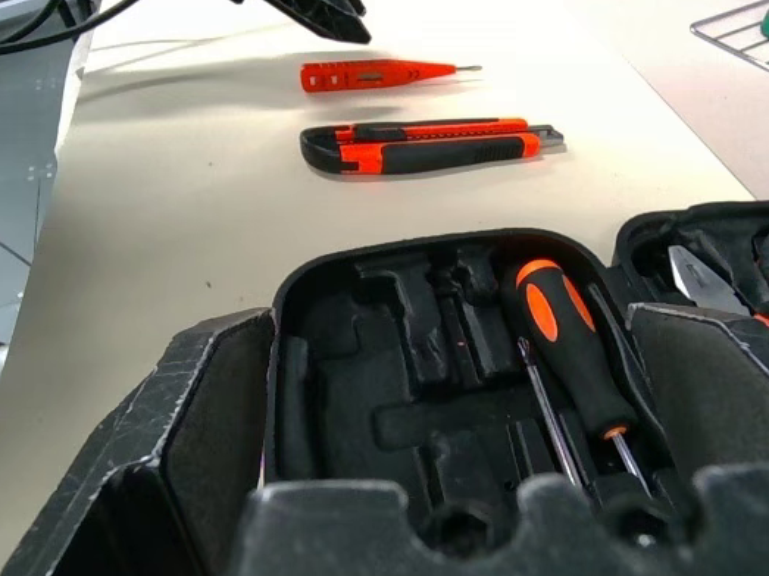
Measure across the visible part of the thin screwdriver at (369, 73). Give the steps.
True span ≈ 12.6 cm
Edge pixels: (300, 78), (479, 66)
Span in pixels = sqrt((479 - 300)^2 + (78 - 66)^2) = 179 px
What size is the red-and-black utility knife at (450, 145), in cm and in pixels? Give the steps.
True span ≈ 15.1 cm
Edge pixels: (302, 152), (562, 141)
Span in pixels = sqrt((562 - 302)^2 + (152 - 141)^2) = 260 px
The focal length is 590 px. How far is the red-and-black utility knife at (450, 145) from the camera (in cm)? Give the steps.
Depth = focal length * true span / span in pixels = 590 * 15.1 / 260 = 34.3 cm
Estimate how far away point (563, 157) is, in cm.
34.4
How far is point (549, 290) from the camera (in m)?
0.238
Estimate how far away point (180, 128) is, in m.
0.348
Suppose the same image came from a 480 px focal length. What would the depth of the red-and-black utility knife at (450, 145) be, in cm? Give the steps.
Depth = focal length * true span / span in pixels = 480 * 15.1 / 260 = 27.9 cm
